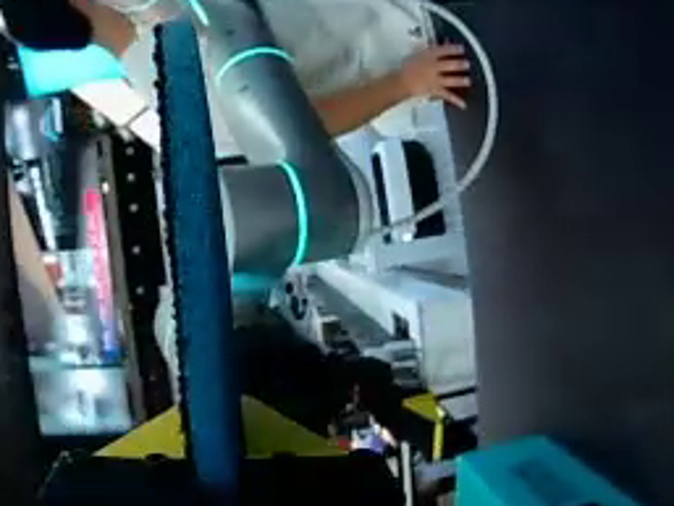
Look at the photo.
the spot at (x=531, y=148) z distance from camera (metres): 0.7
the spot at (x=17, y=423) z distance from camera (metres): 5.5
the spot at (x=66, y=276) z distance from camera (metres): 5.9
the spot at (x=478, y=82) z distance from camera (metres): 0.9
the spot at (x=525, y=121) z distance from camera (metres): 0.7
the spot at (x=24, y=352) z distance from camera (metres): 5.8
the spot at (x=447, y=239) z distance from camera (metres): 3.2
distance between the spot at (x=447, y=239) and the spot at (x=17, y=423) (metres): 5.3
